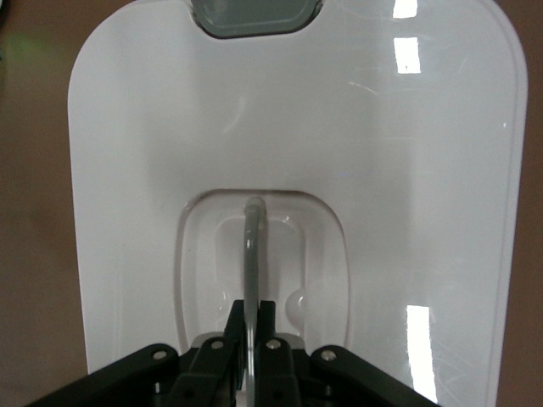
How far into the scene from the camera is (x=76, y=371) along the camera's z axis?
0.60 m

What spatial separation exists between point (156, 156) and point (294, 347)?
4.65 inches

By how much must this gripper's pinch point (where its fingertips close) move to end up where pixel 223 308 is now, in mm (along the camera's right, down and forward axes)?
(-18, -6, 17)

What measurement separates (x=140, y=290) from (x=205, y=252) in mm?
44

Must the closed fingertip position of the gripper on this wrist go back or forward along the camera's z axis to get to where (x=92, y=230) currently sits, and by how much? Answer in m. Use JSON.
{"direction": "forward", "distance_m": 0.019}

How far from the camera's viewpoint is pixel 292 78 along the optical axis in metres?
0.16

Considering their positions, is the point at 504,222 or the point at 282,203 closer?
the point at 282,203

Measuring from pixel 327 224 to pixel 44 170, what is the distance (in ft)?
1.79

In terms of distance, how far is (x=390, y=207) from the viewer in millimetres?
164

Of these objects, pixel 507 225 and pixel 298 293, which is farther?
pixel 507 225

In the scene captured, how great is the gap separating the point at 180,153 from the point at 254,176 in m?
0.04

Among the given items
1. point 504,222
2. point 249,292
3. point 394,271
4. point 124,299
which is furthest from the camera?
point 504,222

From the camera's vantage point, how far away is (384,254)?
16.7 cm

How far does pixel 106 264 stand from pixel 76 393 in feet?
0.34

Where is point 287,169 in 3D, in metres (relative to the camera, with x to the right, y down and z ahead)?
(0.007, -0.019, 0.168)

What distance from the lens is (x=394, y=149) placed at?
16.0cm

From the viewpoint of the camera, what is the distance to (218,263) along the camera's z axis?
18.0cm

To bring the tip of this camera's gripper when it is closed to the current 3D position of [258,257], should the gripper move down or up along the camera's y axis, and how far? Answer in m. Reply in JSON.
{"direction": "up", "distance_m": 0.036}

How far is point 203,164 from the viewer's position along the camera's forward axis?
174 millimetres

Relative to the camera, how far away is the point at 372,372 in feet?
0.33

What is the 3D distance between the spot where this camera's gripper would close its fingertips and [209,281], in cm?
3.8

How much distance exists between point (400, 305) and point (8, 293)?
718 millimetres

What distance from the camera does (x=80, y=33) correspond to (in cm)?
46.9

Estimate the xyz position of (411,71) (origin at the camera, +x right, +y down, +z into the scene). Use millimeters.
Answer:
(65, -64, 154)

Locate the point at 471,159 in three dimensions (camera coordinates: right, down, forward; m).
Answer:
(0.093, -0.022, 0.153)

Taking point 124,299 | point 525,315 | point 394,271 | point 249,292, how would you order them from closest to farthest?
point 249,292, point 394,271, point 124,299, point 525,315

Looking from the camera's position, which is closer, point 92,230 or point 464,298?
point 464,298
